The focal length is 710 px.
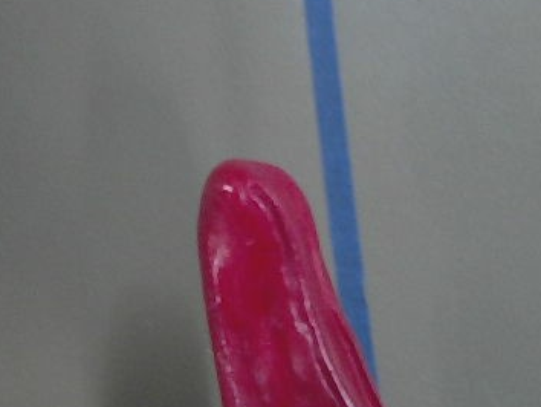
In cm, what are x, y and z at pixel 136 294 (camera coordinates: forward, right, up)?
(22.4, -4.2, -2.9)

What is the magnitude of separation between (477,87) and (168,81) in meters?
0.10

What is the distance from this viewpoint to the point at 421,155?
238mm

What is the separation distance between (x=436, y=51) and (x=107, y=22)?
110 millimetres

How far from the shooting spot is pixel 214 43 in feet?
0.77

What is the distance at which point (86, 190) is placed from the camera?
8.93 inches

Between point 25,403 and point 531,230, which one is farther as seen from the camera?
point 531,230

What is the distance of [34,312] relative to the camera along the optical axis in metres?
0.22

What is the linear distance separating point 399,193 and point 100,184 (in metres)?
0.10

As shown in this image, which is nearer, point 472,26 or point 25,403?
point 25,403

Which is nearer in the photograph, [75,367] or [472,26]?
[75,367]

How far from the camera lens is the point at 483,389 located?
0.23 meters

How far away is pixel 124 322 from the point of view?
0.22 meters

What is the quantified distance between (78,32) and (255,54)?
5.8 centimetres

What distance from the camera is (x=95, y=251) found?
225 mm

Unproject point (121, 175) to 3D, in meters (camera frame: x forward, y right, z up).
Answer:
(0.228, -0.048, 0.009)

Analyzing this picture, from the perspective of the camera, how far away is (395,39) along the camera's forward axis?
0.790 ft

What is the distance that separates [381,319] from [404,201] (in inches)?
1.56

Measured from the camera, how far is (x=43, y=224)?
0.22 meters

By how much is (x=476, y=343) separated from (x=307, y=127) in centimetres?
9.0

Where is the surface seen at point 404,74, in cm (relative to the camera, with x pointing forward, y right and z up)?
(24.0, 4.5, 4.4)
